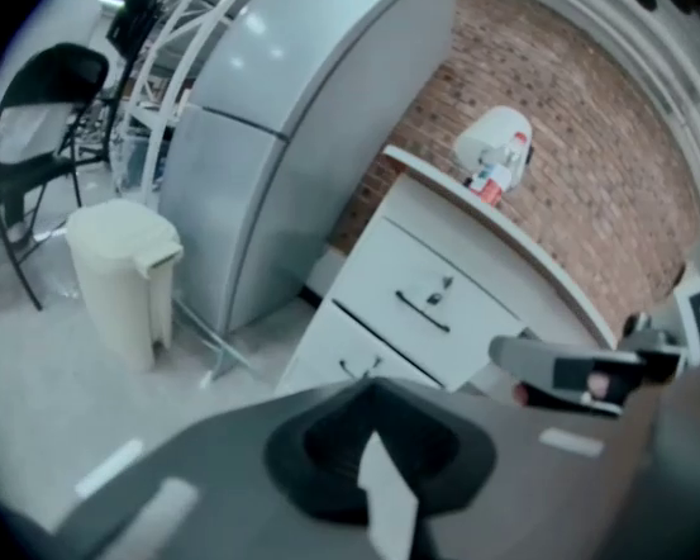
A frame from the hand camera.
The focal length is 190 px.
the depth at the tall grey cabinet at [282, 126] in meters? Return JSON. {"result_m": 0.306}
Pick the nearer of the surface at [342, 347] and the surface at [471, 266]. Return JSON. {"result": "surface at [471, 266]"}
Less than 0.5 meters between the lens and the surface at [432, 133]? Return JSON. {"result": false}
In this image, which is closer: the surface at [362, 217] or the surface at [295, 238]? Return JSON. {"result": "surface at [295, 238]"}
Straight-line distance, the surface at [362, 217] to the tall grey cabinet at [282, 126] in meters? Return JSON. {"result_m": 0.609}
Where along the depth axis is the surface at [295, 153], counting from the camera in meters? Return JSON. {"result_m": 0.391}
